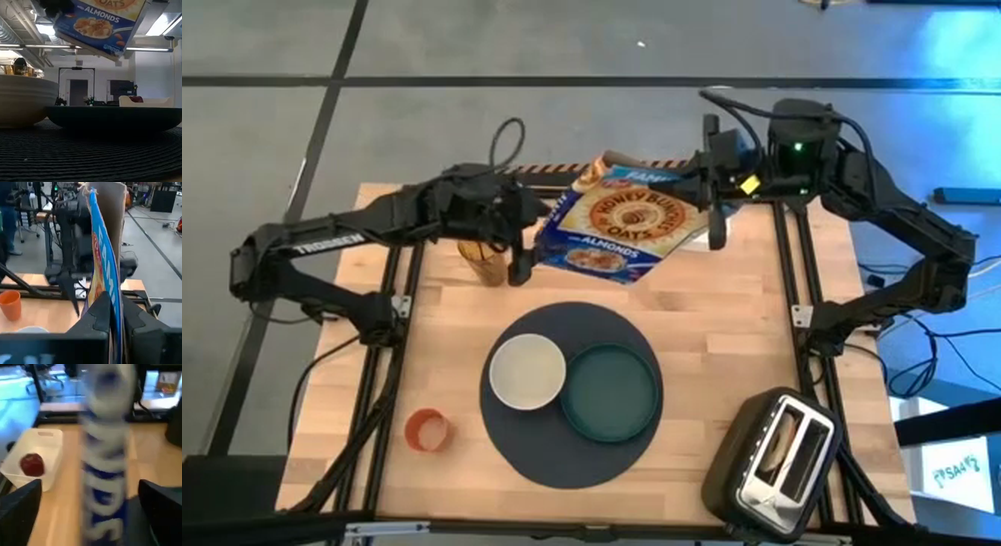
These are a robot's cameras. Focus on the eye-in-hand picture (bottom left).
* **jaw tips to the dark-red fruit near column 32, row 464 forward along the tool axis:** 320 millimetres.
* **the dark-red fruit near column 32, row 464 side relative to gripper (left/right):** Left.
